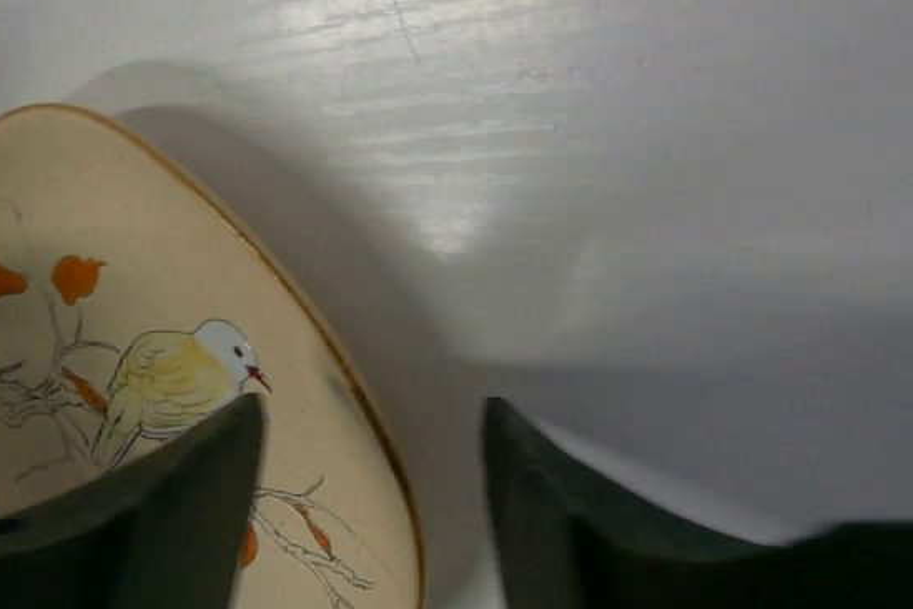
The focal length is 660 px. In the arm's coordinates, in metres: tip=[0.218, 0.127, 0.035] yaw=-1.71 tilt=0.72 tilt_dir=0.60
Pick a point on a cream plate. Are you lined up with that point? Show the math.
Cream plate: at (98, 303)
Where the gripper would land if it went straight down: (416, 376)
Offset right in the image ≈ -0.094 m
Offset up in the image ≈ 0.010 m
Image right, in the arm's axes = (cos(yaw), sin(yaw)) = (cos(-1.71), sin(-1.71)) = (-0.139, -0.990)
Image up, in the arm's axes = (-sin(yaw), cos(yaw)) = (0.990, -0.139)
Move = offset right · image right + offset up · image up = -0.094 · (-0.139, -0.990) + 0.010 · (0.990, -0.139) = (0.023, 0.092) m
Target = tip + move = (0.218, 0.127) + (0.023, 0.092) = (0.241, 0.219) m
Distance to move = √(0.023² + 0.092²) = 0.095 m
Lined up (within 0.02 m)? 0.095 ≥ 0.02, so no
